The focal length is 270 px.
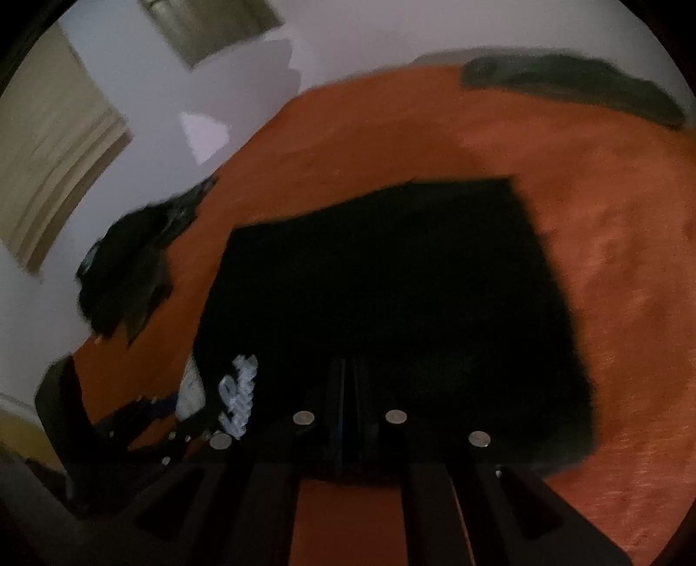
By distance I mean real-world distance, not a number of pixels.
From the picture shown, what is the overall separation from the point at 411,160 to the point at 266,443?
0.35 metres

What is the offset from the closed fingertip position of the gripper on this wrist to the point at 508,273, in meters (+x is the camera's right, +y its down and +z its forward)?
(0.111, -0.050, 0.036)

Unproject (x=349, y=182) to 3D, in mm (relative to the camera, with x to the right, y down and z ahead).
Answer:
(0, -151, 346)

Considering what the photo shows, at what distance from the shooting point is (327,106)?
64.1cm

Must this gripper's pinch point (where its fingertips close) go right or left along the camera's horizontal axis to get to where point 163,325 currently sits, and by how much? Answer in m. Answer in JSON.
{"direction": "left", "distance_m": 0.305}

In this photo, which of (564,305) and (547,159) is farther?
(547,159)

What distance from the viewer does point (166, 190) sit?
724mm

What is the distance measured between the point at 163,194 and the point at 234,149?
0.33 m

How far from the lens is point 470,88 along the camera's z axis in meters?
0.38

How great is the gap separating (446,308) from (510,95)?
0.46 metres

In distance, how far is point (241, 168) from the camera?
0.64 meters

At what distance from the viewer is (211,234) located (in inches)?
18.22

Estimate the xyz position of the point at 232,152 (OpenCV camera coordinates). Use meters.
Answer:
(-0.452, -0.545, 0.866)

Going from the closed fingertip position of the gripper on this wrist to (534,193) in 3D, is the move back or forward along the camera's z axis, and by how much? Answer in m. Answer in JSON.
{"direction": "forward", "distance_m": 0.076}

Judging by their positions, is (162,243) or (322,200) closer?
(322,200)

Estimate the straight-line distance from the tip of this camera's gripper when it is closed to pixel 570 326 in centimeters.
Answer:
14.7

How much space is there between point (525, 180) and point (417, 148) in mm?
165

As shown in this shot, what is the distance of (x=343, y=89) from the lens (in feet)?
2.27

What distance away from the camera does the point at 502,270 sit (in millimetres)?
167

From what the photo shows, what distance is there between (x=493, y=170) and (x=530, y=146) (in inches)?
3.17

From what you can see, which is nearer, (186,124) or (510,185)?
(510,185)

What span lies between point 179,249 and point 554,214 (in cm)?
65.4

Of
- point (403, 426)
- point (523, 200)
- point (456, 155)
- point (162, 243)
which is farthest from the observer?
point (162, 243)

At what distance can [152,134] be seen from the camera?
59.8cm

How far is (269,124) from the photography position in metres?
0.84

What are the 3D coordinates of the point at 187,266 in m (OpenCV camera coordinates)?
(-0.300, -0.049, 0.432)

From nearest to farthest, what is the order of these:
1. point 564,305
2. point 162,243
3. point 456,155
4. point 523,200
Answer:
point 564,305 → point 523,200 → point 456,155 → point 162,243
